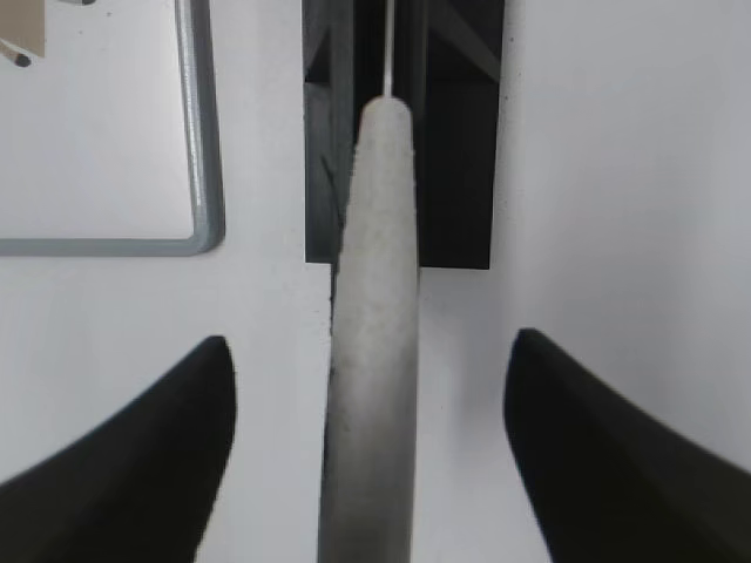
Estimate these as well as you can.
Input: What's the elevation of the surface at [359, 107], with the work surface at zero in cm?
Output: About 12.7 cm.
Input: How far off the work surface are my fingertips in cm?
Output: About 13.2 cm.
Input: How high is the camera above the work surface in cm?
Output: About 24.5 cm.
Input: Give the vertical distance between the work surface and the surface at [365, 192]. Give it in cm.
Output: About 13.7 cm.
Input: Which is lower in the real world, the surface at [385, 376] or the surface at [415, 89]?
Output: The surface at [415, 89].
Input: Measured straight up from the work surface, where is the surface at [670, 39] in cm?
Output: About 0.0 cm.
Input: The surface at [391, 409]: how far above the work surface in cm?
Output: About 14.6 cm.
